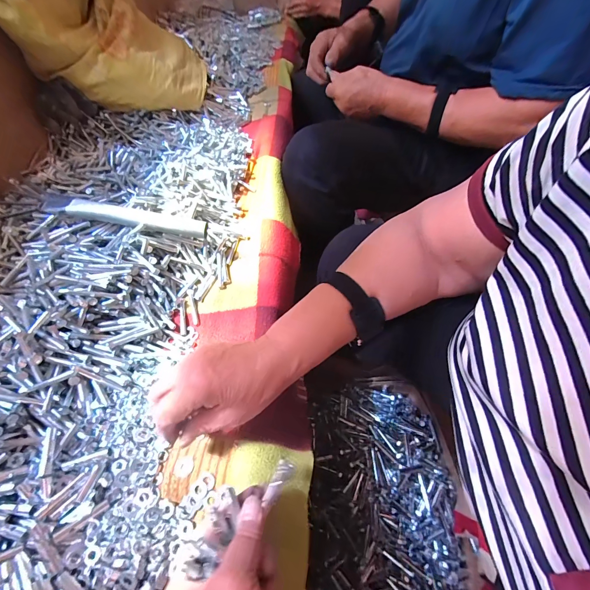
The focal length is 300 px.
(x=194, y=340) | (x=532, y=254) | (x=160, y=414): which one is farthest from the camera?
(x=194, y=340)

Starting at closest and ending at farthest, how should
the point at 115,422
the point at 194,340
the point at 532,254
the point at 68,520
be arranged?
the point at 532,254 → the point at 68,520 → the point at 115,422 → the point at 194,340

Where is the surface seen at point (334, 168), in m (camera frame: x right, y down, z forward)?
(0.074, -0.234, 0.558)

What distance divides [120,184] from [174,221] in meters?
0.24

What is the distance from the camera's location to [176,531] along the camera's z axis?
293 mm

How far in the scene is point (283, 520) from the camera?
30.6 cm

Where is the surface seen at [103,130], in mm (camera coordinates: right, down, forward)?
(-427, -368, 680)

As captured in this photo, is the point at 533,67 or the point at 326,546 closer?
the point at 533,67

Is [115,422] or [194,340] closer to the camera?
[115,422]

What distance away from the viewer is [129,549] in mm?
279

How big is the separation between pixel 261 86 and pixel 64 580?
1.06 m

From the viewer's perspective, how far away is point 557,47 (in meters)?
0.39

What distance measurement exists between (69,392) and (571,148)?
50.3 cm

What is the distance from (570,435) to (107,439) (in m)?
0.41

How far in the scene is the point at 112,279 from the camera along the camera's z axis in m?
0.39

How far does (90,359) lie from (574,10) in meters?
0.72

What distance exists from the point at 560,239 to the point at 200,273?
1.343 feet

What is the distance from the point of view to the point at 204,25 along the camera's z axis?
52.51 inches

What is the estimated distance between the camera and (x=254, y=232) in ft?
1.66

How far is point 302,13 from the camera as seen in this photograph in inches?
48.78

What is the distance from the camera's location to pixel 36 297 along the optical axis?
1.235 feet

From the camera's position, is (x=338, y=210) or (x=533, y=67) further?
(x=338, y=210)

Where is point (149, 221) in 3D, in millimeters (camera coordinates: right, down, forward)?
(-202, -104, 426)
